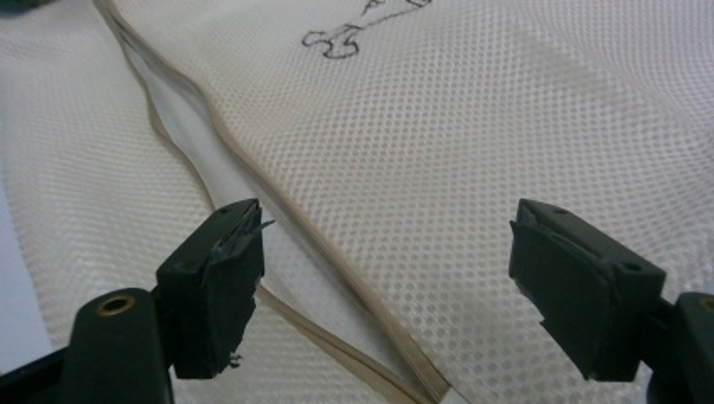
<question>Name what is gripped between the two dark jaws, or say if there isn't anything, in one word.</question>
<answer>Nothing</answer>
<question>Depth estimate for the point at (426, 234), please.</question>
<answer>0.138 m</answer>
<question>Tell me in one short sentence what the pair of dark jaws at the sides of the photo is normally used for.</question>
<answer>They are used to grasp and hold objects.</answer>
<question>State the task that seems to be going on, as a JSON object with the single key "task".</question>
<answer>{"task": "handling a white mesh fabric item"}</answer>
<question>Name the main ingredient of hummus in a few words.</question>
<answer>Chickpeas</answer>
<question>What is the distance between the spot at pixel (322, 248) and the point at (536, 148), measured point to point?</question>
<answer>0.101 m</answer>
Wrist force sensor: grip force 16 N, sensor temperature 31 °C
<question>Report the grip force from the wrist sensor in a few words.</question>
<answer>16 N</answer>
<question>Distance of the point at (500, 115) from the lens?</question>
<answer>0.171 m</answer>
